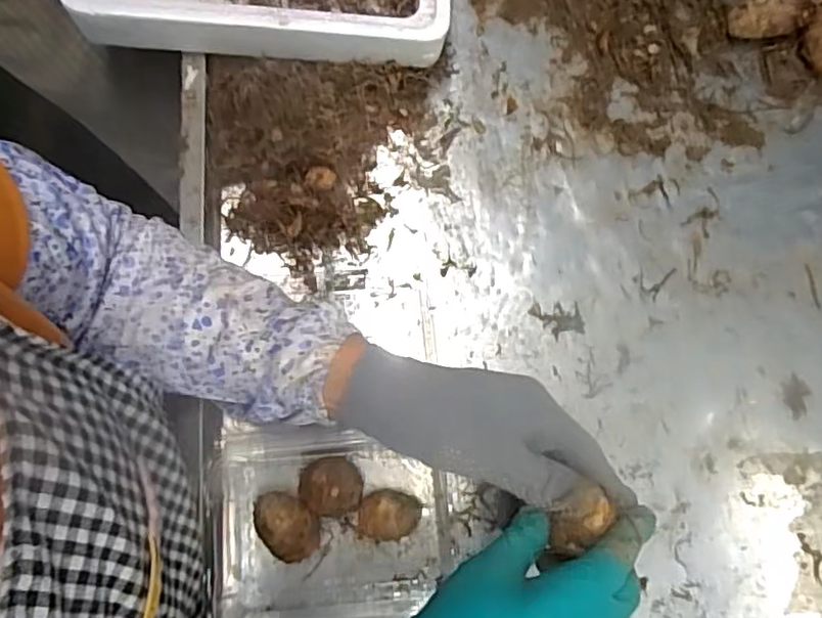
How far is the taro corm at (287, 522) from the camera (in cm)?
47.6
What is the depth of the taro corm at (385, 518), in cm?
48.6
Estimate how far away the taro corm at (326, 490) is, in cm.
48.5
